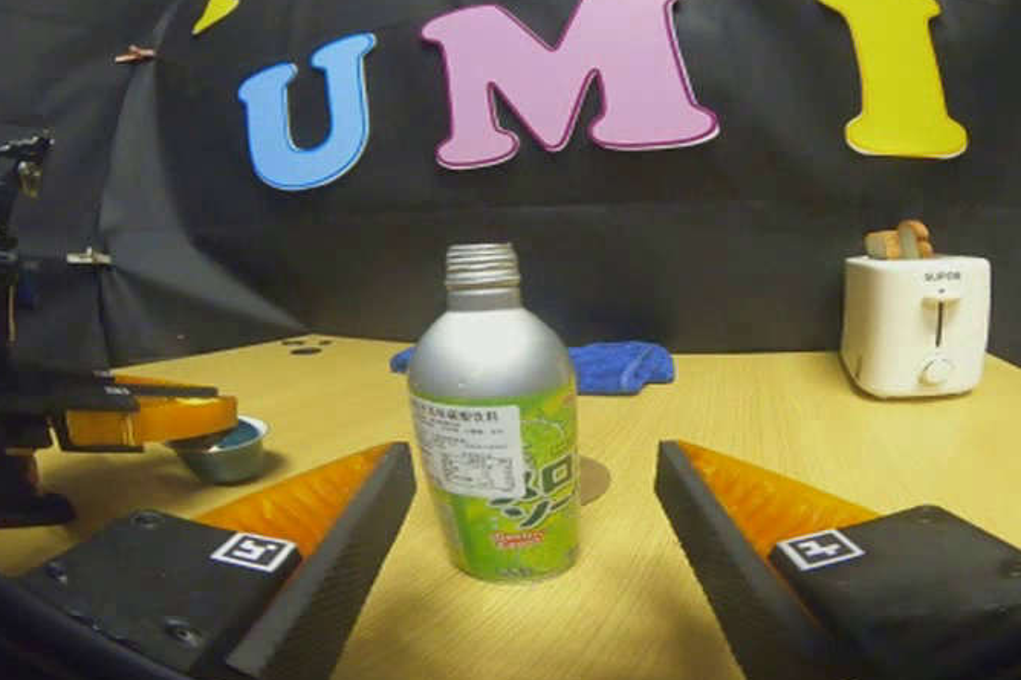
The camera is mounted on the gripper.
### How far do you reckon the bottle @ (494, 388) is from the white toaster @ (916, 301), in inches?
14.4 in

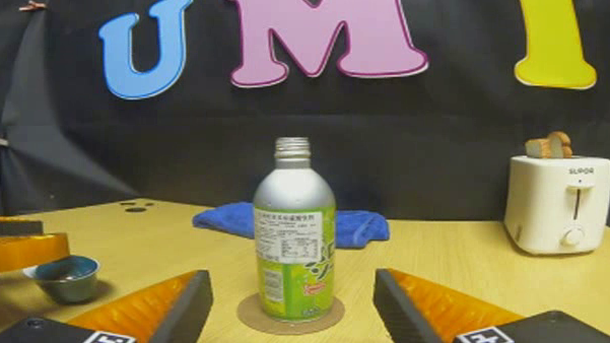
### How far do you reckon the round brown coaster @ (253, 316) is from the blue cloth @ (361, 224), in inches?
10.4 in

